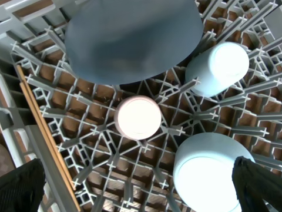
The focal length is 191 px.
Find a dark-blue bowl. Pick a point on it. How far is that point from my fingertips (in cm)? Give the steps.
Where the fingertips would meet: at (134, 175), depth ≈ 9.5 cm
Dark-blue bowl: at (131, 40), depth ≈ 21.1 cm
Forward = object depth - fingertip depth = 21.1 - 9.5 = 11.6 cm
Right of the fingertips ≈ -0.3 cm
Down from the fingertips ≈ -10.6 cm
Straight-line distance = √(forward² + right² + down²) = √(11.6² + (-0.3)² + (-10.6)²) = 15.7 cm
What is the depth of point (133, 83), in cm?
35.0
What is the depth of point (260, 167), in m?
0.08
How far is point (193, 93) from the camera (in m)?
0.35
